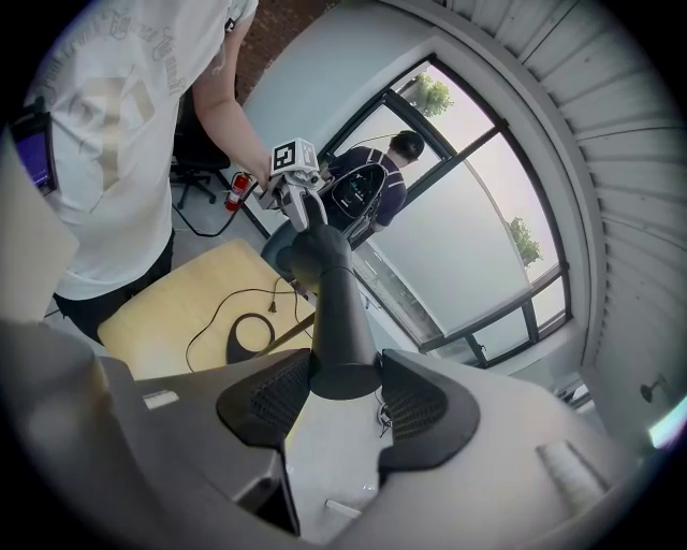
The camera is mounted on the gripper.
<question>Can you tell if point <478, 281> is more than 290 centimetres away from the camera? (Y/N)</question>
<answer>N</answer>
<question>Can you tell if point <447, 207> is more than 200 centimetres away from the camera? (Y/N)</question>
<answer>N</answer>
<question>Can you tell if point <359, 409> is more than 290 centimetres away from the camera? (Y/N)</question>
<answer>N</answer>
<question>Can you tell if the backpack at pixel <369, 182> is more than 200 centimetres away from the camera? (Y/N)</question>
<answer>N</answer>
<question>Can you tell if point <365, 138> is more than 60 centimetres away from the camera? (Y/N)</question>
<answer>Y</answer>
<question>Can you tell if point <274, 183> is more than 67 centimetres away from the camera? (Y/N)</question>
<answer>N</answer>
